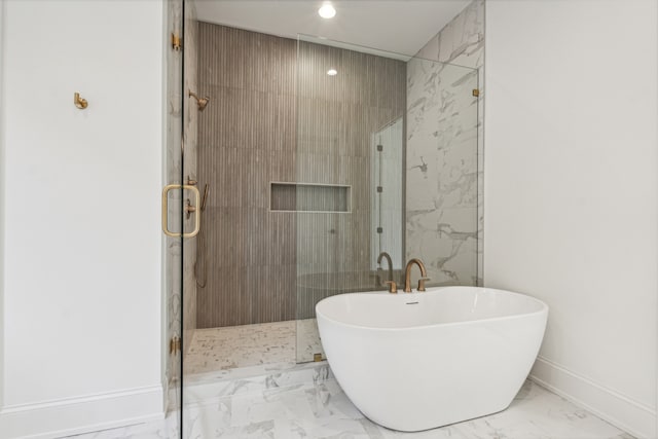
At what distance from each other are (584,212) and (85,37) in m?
2.73

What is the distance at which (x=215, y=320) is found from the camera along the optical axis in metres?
2.87

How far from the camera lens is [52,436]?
57.7 inches

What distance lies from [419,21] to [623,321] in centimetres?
260

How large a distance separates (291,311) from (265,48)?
2.52 m

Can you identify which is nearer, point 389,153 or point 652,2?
point 652,2

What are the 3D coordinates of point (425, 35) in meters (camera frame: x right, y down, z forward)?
(0.90, -1.71, 2.92)

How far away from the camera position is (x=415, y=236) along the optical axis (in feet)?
7.87

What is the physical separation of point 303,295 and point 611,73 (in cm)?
212

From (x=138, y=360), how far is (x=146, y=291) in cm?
35

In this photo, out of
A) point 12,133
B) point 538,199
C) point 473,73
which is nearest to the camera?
point 12,133

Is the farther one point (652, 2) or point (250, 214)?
point (250, 214)

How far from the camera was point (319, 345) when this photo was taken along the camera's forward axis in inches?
82.8

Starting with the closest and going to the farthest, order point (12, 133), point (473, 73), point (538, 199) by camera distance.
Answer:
1. point (12, 133)
2. point (538, 199)
3. point (473, 73)

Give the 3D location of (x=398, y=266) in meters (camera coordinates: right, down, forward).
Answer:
(0.52, 0.35, 2.34)

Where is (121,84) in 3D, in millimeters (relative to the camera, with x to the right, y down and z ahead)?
(-1037, -674, 1568)

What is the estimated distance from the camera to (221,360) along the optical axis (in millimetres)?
2146

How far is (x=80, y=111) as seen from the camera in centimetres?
151

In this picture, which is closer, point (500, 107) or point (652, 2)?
point (652, 2)

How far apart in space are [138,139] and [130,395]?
1290mm

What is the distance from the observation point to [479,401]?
5.18 feet

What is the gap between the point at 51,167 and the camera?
148 centimetres

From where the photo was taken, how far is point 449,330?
142cm
